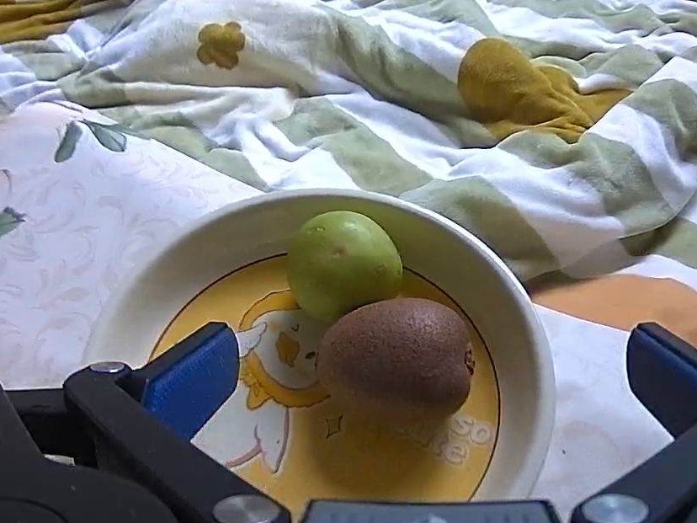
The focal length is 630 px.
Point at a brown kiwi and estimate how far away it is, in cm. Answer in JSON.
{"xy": [398, 356], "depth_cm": 22.9}
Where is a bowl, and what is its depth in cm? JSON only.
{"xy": [281, 433], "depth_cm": 24.2}
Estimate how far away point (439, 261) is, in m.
0.29
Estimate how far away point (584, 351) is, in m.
0.29
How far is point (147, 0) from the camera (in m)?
0.78
